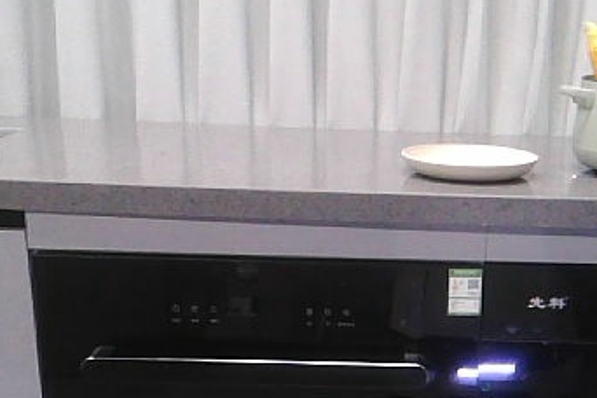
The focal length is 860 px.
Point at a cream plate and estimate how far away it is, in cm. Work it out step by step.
Pixel: (444, 166)
Edge pixels: (407, 162), (536, 162)
Span in pixels = 536 - 407 = 129 px
Real span ~ 17.8 cm
Depth = focal length * real span / span in pixels = 860 * 17.8 / 129 = 118.7 cm
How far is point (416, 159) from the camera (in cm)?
119.7
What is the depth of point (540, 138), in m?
1.65
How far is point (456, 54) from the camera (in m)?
1.66
